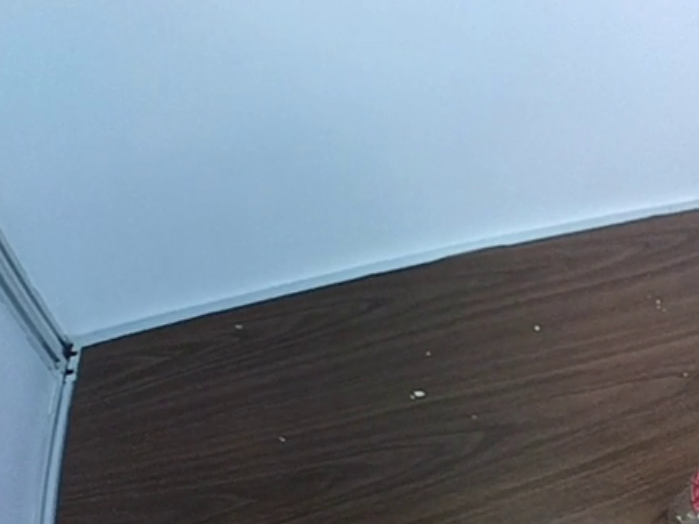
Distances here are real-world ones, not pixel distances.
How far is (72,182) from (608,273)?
0.58 m

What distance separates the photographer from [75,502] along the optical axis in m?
0.42

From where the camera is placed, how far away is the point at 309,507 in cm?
39.3

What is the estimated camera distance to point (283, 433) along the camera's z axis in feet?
1.48

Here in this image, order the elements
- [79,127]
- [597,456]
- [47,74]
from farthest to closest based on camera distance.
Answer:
[79,127], [47,74], [597,456]

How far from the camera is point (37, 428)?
0.52 metres

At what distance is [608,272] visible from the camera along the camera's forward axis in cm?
54.9

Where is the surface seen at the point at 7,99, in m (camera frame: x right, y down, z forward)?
(-0.332, -0.161, 0.439)

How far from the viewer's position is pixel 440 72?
0.50 meters

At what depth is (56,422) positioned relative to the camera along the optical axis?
1.688ft

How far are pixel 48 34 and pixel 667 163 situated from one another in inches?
28.12

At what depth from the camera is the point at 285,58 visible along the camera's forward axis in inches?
18.67

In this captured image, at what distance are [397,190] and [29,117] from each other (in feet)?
1.28

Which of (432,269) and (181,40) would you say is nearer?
(181,40)

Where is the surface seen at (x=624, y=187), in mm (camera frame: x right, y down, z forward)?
(346, -102, 620)

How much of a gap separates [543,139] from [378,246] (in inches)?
8.78

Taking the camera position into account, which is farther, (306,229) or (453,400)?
(306,229)

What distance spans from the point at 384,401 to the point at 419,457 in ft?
0.22

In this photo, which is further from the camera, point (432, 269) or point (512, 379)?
point (432, 269)

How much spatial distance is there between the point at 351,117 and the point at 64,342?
0.44m

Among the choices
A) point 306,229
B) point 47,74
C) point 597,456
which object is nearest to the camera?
point 597,456

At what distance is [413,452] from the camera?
418 mm

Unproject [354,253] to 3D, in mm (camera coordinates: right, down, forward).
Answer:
(6, -10, 616)
